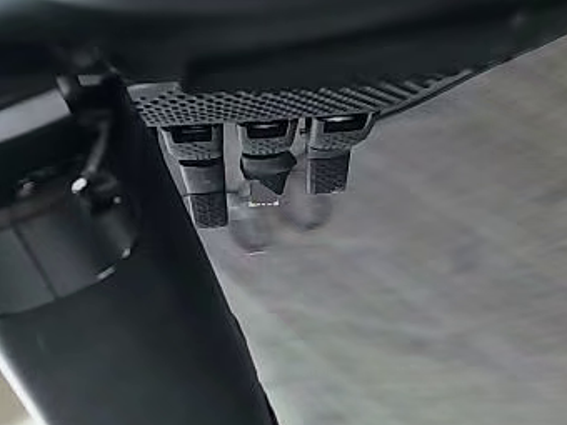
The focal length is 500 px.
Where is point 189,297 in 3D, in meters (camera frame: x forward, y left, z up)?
(0.088, 0.017, -0.015)

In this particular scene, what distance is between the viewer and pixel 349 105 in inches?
5.47

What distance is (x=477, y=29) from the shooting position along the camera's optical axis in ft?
0.270

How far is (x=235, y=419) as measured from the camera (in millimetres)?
99

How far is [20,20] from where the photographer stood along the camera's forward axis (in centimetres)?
6.3

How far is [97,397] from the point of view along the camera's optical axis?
86mm

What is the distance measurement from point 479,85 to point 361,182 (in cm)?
19.3

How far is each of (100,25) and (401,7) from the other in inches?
1.53

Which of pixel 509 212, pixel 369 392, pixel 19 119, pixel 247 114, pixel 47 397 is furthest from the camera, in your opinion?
pixel 369 392

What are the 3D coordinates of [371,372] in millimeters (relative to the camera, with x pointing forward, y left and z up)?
(846, -141, -264)

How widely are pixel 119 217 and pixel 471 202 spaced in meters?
0.646

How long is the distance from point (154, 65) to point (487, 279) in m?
0.679

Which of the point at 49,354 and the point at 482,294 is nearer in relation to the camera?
the point at 49,354

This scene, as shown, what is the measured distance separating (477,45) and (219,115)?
0.067 metres

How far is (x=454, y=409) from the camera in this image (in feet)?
2.522

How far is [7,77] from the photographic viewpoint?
0.068 metres

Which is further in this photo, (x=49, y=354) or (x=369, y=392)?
(x=369, y=392)

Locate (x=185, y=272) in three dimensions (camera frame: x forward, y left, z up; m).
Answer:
(0.088, 0.017, -0.011)

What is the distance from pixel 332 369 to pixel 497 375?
274 mm

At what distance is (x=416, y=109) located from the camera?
678mm

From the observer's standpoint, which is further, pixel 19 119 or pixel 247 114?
pixel 247 114

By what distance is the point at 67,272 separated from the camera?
0.074m

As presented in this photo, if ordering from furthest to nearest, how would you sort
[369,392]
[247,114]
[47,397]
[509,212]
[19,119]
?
1. [369,392]
2. [509,212]
3. [247,114]
4. [47,397]
5. [19,119]
